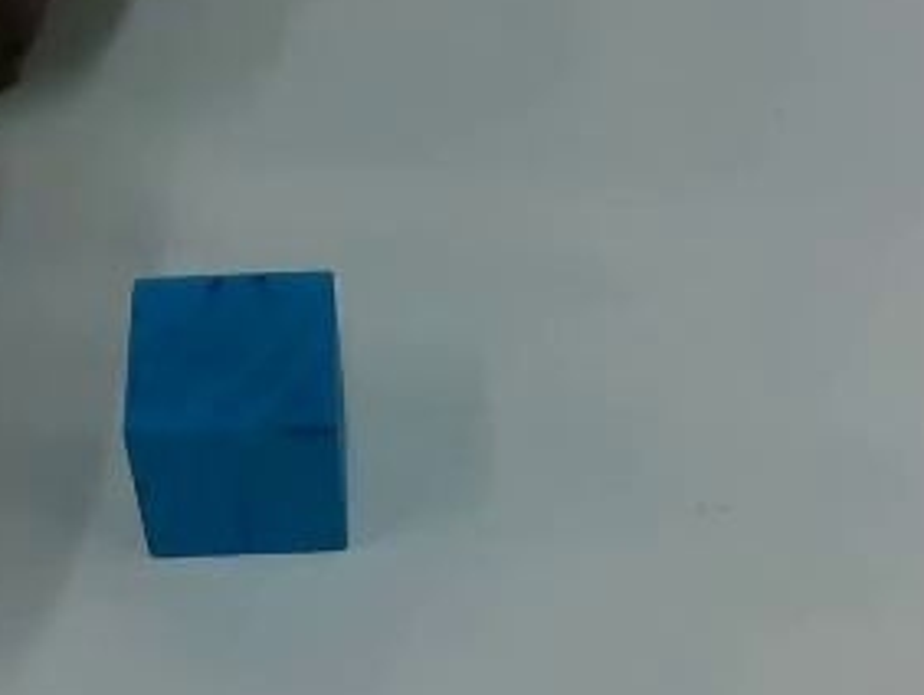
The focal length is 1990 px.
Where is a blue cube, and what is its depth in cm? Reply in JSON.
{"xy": [231, 355], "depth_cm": 46.3}
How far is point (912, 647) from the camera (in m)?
0.459
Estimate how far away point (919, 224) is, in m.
0.545
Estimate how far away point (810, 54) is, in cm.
59.3
